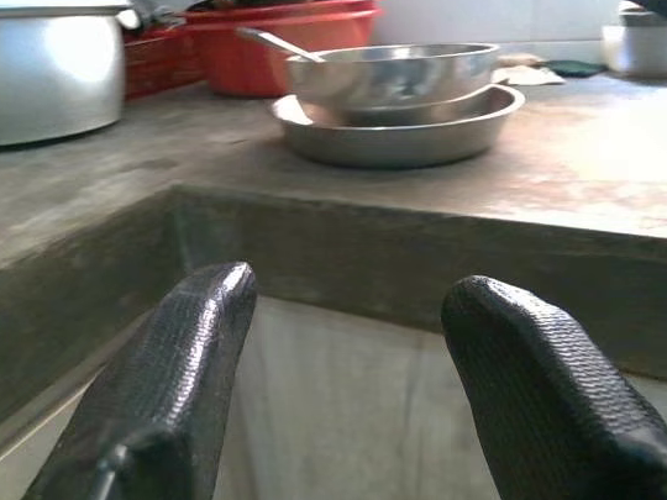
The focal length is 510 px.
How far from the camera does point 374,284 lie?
0.297 metres

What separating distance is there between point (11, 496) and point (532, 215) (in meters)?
0.304

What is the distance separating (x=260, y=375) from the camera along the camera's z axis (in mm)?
414

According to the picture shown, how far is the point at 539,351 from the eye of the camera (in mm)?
71

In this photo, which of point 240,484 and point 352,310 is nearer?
point 352,310

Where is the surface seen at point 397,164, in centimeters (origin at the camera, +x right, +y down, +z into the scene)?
(4.1, -5.6, 32.4)

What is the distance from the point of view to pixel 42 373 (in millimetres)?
260

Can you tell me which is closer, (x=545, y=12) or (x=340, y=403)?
(x=340, y=403)

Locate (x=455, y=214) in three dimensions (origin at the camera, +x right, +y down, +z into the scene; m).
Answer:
(0.063, -0.019, 0.259)

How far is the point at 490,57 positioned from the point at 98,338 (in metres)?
0.301

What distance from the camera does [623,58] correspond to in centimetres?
59.2

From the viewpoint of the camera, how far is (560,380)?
0.216ft

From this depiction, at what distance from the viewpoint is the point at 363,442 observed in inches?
15.88

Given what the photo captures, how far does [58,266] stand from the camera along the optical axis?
0.847 feet

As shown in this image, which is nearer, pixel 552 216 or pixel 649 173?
pixel 552 216

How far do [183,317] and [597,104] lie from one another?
509 mm

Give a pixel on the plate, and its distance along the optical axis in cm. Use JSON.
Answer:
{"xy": [399, 140], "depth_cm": 30.6}

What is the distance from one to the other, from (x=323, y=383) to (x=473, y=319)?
0.313m
